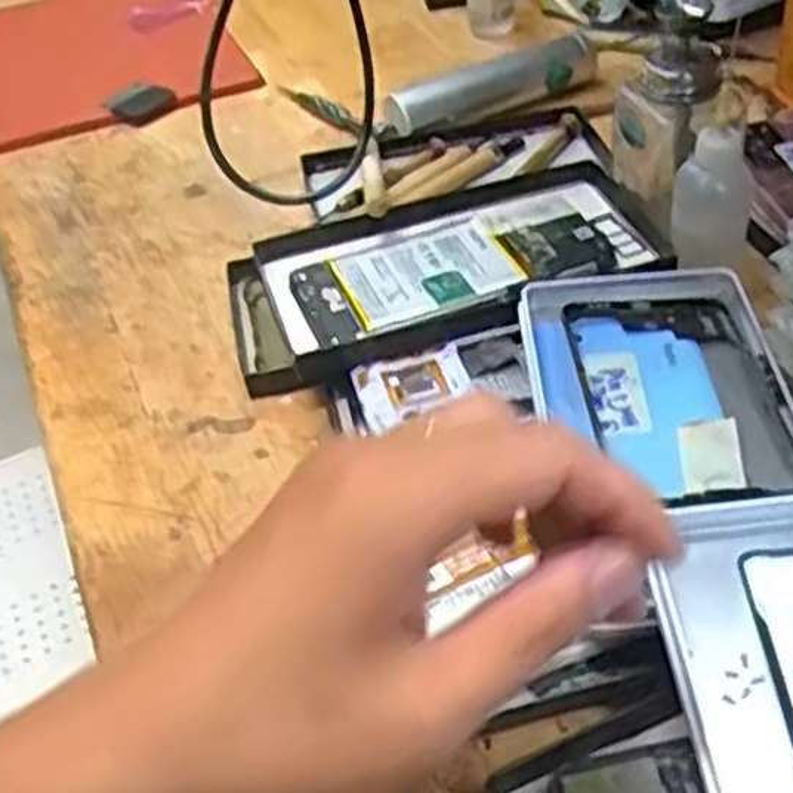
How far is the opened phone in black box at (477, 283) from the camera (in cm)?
53.0
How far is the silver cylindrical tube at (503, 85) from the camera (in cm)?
66.7
